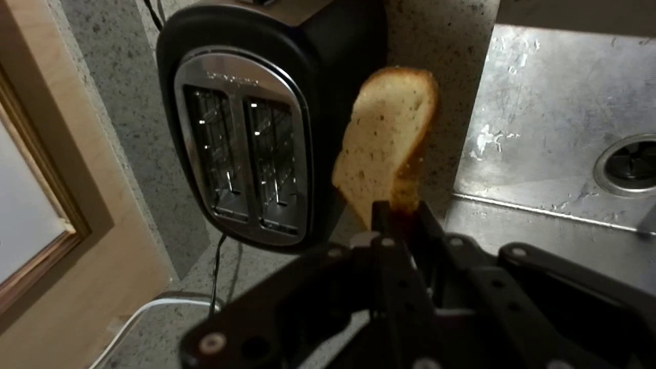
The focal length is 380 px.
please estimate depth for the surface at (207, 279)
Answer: 73.0 centimetres
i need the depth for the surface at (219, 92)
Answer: 29.2 centimetres
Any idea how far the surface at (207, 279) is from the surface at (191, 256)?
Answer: 5.8 centimetres
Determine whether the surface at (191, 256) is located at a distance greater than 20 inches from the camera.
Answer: Yes
